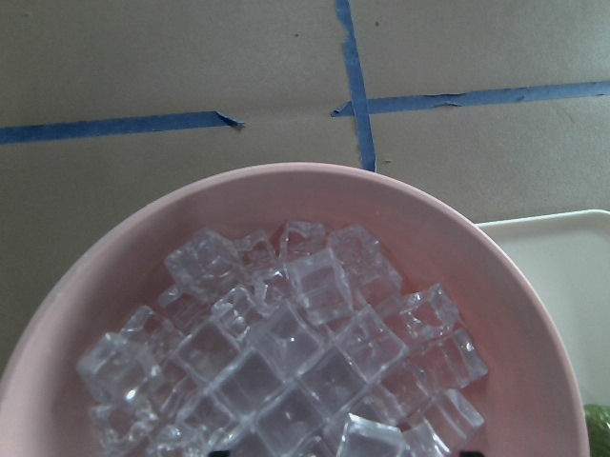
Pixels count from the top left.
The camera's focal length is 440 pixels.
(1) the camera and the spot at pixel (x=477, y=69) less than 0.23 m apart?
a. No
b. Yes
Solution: a. No
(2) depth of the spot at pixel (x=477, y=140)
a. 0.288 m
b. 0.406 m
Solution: a. 0.288 m
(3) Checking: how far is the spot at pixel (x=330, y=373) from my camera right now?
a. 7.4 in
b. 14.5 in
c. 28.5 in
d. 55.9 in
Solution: a. 7.4 in
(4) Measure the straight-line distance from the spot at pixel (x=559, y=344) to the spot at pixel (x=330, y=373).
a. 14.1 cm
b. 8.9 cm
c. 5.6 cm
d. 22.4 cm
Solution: b. 8.9 cm
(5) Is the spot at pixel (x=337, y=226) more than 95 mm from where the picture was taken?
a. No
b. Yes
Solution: b. Yes
